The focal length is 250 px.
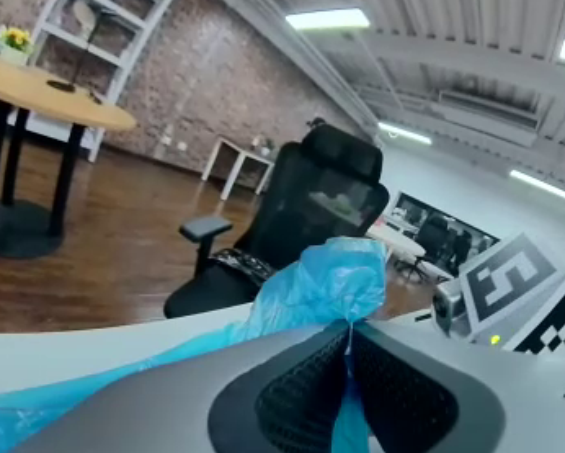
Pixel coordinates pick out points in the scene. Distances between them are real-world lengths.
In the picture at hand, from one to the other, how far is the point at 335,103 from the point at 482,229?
4.085m

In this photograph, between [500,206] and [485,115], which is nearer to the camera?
[485,115]

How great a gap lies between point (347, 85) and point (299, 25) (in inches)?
73.65

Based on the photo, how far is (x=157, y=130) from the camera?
3.100 metres

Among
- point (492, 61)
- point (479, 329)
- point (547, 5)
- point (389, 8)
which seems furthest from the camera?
point (389, 8)

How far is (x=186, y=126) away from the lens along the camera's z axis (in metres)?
3.305

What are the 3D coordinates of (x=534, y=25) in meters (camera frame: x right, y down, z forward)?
(2.060, -1.709, 0.951)

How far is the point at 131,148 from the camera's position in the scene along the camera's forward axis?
3015 millimetres

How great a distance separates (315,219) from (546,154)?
4045 mm

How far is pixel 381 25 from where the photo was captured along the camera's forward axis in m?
2.303

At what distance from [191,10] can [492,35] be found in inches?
138.26

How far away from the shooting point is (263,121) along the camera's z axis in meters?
3.996

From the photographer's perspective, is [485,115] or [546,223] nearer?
[485,115]

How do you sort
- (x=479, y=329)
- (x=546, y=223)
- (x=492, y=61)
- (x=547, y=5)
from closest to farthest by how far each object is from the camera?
1. (x=479, y=329)
2. (x=547, y=5)
3. (x=492, y=61)
4. (x=546, y=223)

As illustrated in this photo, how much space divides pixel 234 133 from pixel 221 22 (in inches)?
64.59

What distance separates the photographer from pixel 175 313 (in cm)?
69.0

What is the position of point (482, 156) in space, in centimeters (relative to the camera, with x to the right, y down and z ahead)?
(398.9, -135.7, 377.0)

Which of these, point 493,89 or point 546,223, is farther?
point 546,223

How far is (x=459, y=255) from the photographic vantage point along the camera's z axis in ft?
13.151

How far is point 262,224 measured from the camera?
1046mm

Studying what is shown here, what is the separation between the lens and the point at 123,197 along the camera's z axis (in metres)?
2.081

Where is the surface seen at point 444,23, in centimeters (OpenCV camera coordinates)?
(159.7, -213.4, 167.4)

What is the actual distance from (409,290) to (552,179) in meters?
3.771
